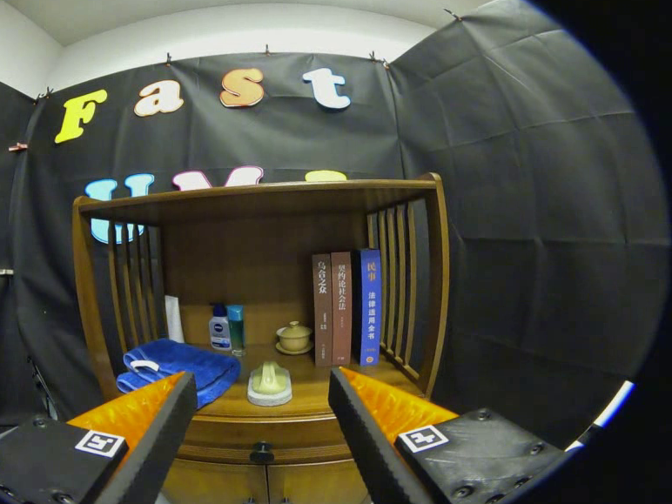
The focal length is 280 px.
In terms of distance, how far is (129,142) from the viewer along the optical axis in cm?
88.4

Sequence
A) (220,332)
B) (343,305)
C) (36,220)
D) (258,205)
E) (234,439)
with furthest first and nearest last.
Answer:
1. (36,220)
2. (220,332)
3. (343,305)
4. (258,205)
5. (234,439)

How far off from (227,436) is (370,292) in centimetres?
39.1

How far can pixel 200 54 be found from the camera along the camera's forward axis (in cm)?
99.3

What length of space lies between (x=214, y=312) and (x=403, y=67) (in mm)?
1518

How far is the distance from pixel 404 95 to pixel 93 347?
1552mm

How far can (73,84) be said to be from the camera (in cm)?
78.1

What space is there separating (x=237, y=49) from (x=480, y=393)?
2.048 metres

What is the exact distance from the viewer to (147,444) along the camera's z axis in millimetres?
55

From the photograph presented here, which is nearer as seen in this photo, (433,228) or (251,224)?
(433,228)

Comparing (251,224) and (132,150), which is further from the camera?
(132,150)

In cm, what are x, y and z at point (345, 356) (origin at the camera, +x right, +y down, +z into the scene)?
(2.9, 24.8, 56.5)

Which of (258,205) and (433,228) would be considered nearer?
(433,228)

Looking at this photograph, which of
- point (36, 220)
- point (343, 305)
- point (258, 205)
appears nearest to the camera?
point (258, 205)

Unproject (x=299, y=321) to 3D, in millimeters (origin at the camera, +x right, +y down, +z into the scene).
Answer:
(-90, 205, 711)

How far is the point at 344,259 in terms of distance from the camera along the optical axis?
56.0 centimetres

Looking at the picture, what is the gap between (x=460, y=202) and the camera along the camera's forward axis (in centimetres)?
98.4

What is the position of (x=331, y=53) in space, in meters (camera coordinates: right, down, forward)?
(0.069, -1.210, 1.179)

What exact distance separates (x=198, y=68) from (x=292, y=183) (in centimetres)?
122.5

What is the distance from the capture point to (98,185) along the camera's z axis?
33.22 inches

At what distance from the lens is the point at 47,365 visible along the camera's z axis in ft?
2.310

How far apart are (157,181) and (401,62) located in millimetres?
1380

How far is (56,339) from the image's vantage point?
77.4 cm
